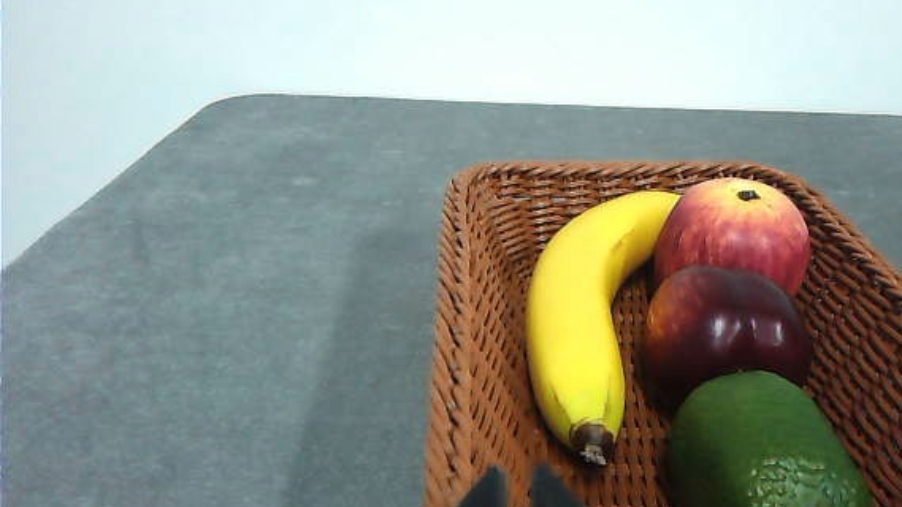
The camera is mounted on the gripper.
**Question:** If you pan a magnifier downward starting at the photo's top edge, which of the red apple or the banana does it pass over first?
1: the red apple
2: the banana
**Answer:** 1

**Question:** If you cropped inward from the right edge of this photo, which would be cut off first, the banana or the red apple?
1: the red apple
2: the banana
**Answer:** 1

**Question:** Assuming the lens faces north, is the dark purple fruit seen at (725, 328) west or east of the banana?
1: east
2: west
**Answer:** 1

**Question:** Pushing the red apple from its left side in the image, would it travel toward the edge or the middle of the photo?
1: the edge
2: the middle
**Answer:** 1

